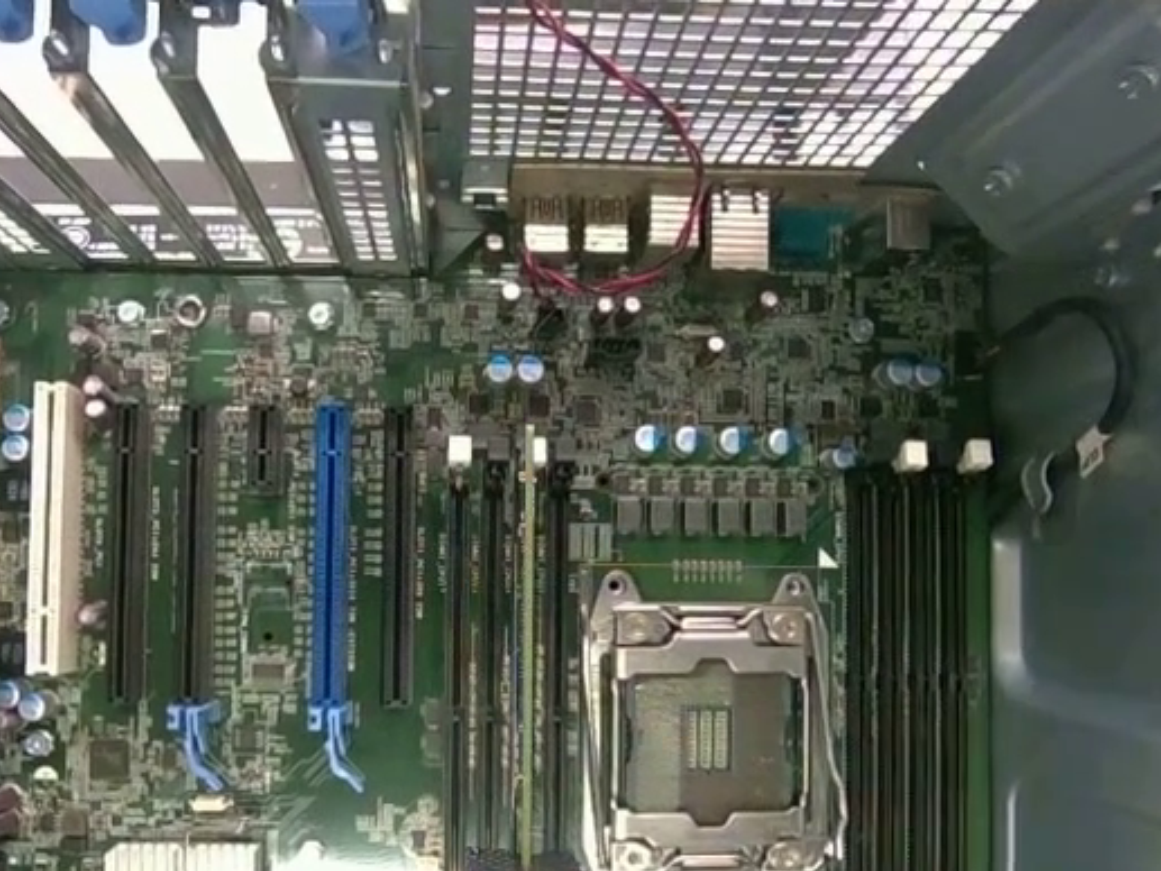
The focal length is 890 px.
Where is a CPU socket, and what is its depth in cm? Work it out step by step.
Location: (715, 780)
Edges: (584, 738), (832, 738)
Span in pixels = 832 − 584 = 248 px
Real span ≈ 7.8 cm
Distance = focal length × real span / span in pixels = 890 × 7.8 / 248 = 28.0 cm
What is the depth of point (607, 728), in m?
0.273
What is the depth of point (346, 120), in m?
0.182
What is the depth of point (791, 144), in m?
0.234
